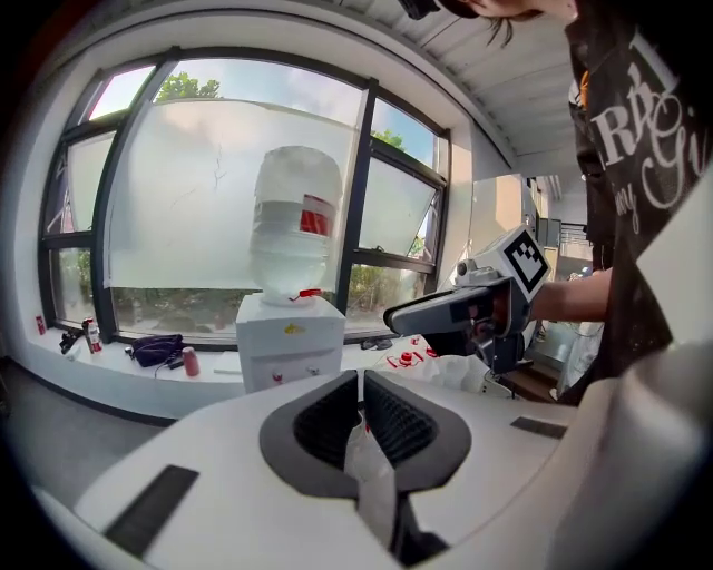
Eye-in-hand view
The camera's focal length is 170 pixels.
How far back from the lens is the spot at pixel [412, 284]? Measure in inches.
Approximately 63.2 in
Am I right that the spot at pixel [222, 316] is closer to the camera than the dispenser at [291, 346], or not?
No
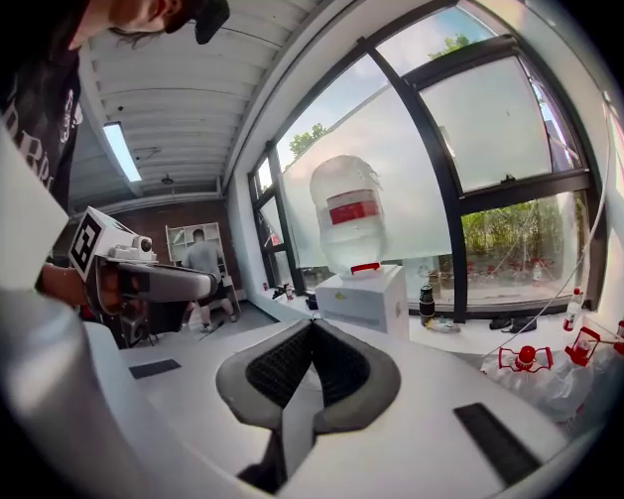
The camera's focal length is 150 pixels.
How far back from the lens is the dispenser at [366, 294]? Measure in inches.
Approximately 18.0 in
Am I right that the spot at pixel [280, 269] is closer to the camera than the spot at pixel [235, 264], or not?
Yes
